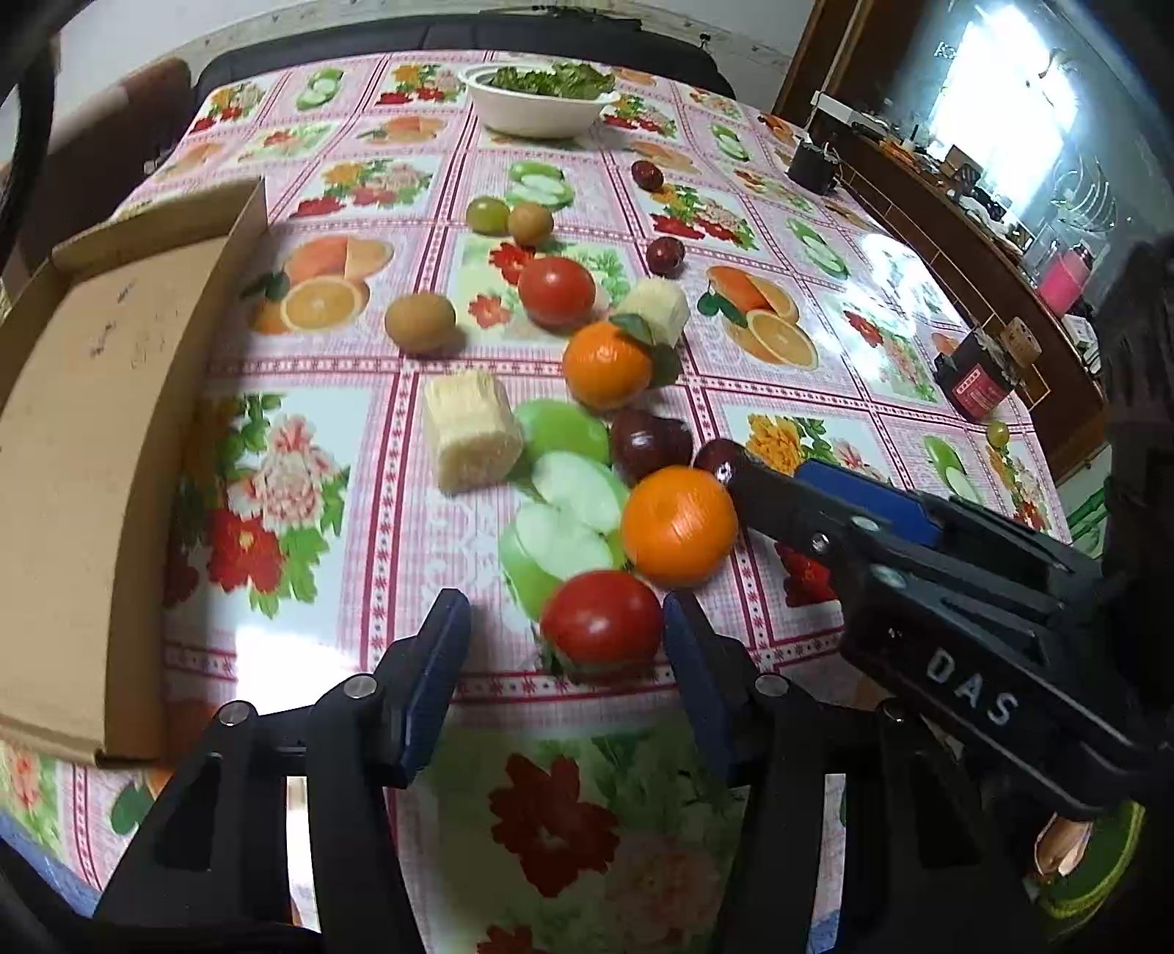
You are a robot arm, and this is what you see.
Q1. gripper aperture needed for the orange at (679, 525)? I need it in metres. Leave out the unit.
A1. 0.035

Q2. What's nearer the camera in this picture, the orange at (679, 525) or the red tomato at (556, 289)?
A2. orange

